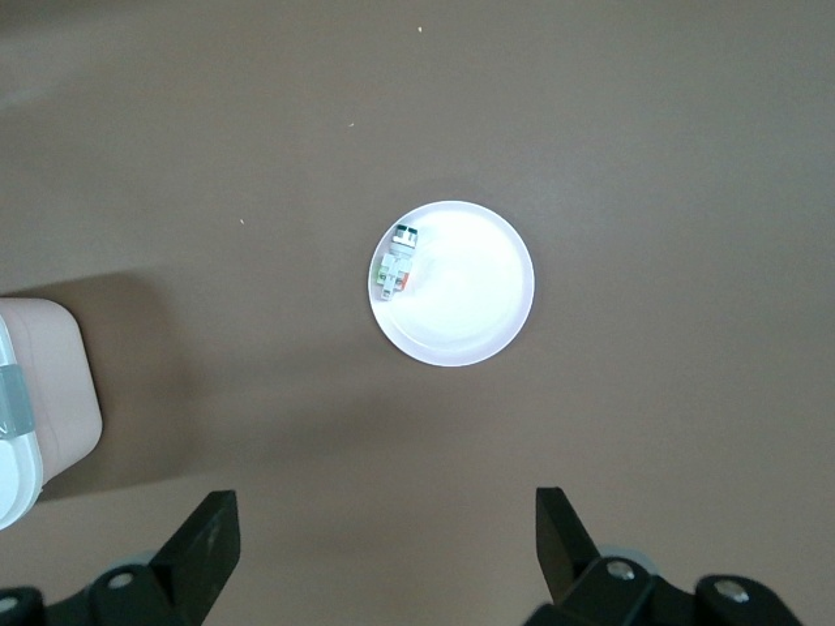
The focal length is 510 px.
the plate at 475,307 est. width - 7.3 inches.
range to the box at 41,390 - 19.7 inches.
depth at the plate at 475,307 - 22.7 inches.
